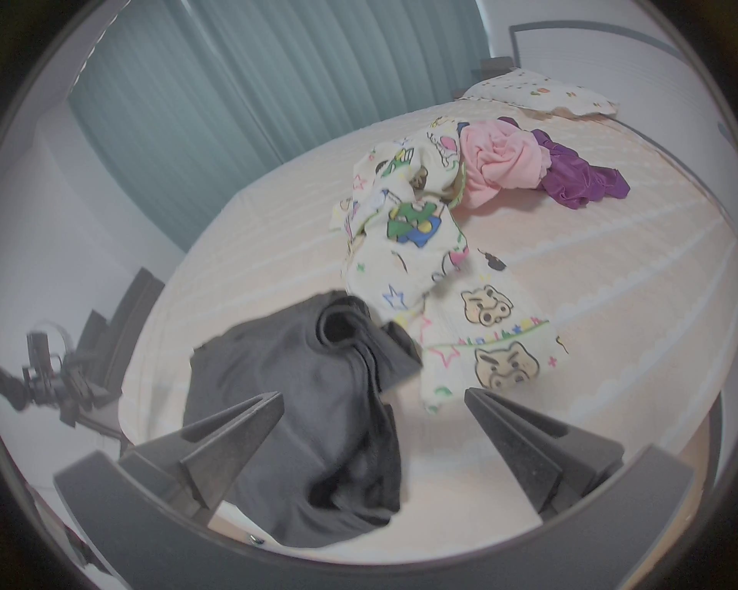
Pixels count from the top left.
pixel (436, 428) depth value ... 0.126 metres
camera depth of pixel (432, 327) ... 0.154 metres
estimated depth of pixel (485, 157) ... 0.175 metres
